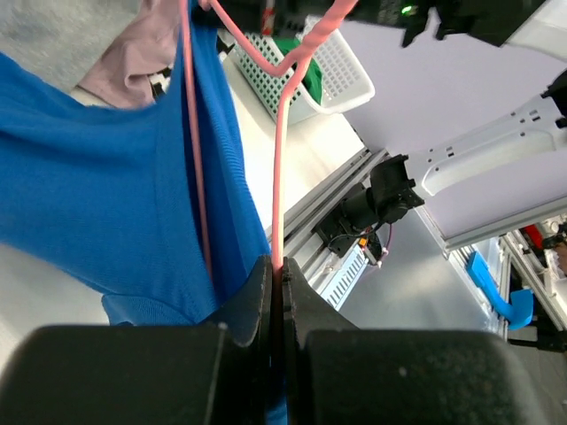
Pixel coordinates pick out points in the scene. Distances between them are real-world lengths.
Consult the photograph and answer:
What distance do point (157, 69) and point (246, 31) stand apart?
0.645 feet

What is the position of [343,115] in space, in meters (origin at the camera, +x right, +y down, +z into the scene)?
(0.136, -0.233, 0.800)

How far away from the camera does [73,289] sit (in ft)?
1.04

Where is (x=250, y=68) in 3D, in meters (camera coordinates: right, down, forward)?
(-0.059, -0.250, 0.583)

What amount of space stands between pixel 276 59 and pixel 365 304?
420 mm

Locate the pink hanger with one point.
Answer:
(277, 177)

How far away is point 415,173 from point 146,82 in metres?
0.40

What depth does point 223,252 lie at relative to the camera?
186mm

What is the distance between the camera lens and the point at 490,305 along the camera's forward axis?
0.91 meters

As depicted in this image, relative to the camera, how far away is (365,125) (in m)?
0.87

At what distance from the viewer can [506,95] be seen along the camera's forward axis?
689 millimetres

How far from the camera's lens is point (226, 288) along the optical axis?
0.600ft

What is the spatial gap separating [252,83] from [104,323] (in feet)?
1.47

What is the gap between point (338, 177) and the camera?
689 mm

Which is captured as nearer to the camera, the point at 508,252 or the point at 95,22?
the point at 95,22

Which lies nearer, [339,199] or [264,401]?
[264,401]

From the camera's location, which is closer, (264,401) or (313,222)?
(264,401)

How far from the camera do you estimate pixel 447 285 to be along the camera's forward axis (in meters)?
0.80
